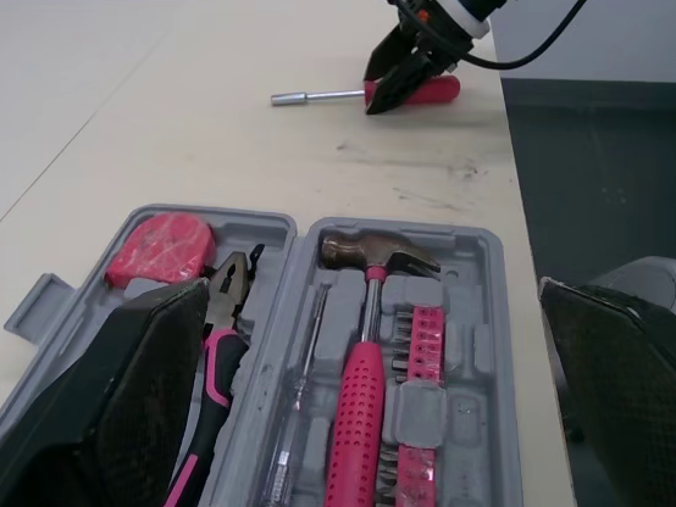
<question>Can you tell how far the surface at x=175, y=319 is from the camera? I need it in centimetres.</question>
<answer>8.1 cm</answer>
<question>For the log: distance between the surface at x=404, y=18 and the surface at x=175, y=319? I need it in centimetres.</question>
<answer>37.0 cm</answer>
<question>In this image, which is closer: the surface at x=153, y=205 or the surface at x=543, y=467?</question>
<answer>The surface at x=543, y=467</answer>
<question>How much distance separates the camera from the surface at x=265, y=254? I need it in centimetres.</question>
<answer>30.4 cm</answer>
